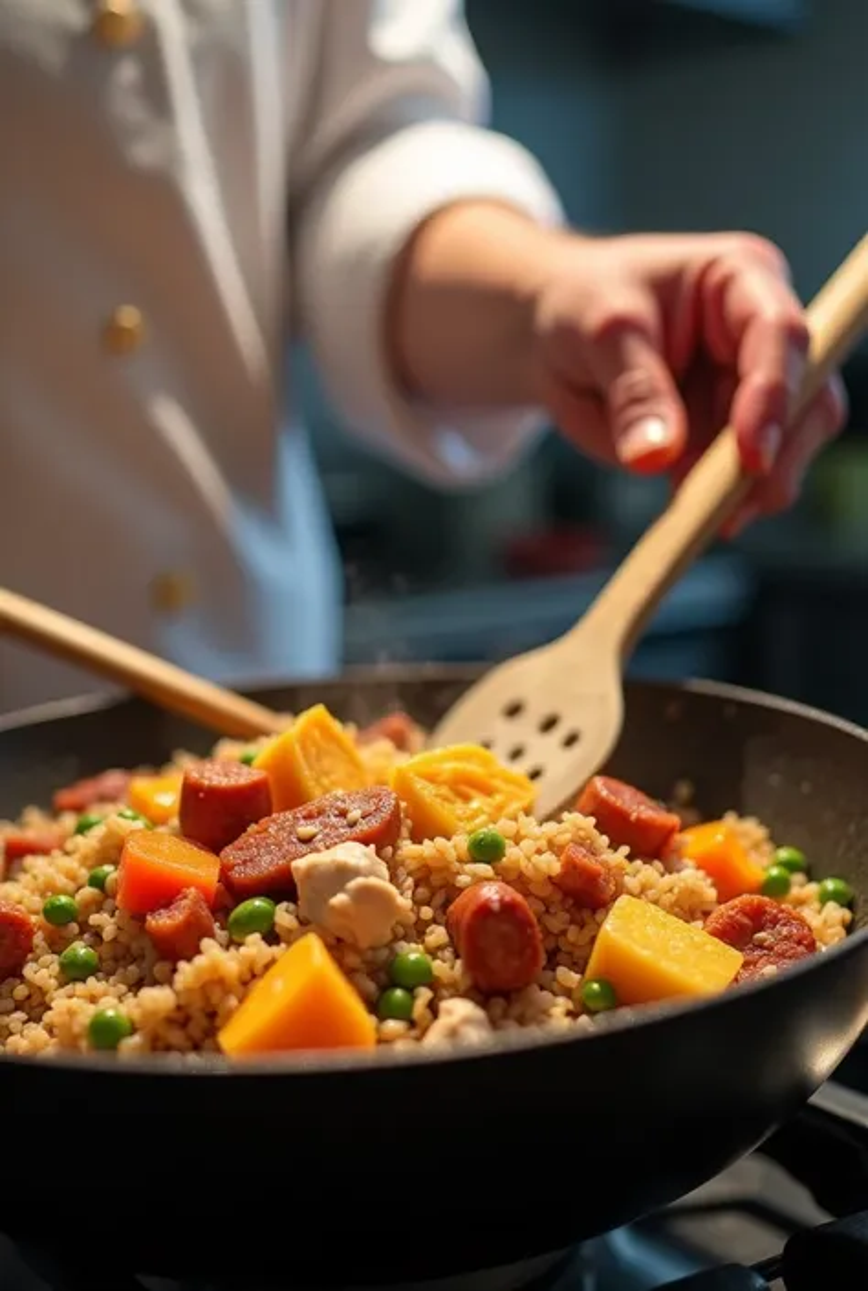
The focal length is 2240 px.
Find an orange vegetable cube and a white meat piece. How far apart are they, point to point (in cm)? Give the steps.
Orange vegetable cube: at (299, 1008), depth ≈ 46.1 cm
White meat piece: at (348, 894), depth ≈ 48.3 cm
Offset across the image ≈ 2.3 cm
Depth offset = 48.3 - 46.1 = 2.2 cm
Distance = √(offset across the image² + depth offset²) = √(2.3² + 2.2²) = 3.2 cm
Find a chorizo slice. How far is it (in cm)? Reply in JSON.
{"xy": [306, 837], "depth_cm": 51.7}
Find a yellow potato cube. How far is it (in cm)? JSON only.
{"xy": [658, 954], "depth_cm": 48.5}
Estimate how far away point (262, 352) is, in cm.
81.0
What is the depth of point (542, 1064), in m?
0.41
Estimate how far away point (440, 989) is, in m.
0.48
